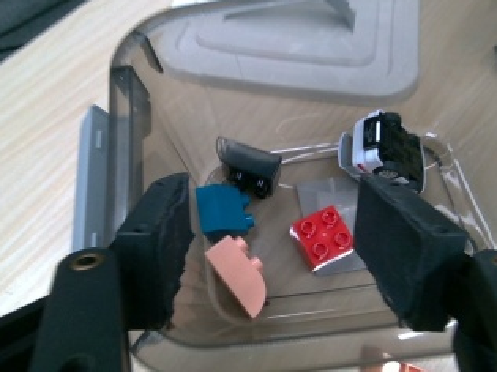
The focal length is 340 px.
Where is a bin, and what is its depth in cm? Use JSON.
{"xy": [115, 89], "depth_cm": 15.2}
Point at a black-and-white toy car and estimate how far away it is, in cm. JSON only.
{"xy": [384, 148], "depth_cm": 21.1}
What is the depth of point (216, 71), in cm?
30.8
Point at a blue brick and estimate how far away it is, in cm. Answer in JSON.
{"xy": [221, 210], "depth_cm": 22.6}
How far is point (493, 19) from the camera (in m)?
0.324
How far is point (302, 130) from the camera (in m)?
0.286
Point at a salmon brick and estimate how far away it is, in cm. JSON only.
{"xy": [239, 273], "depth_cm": 20.4}
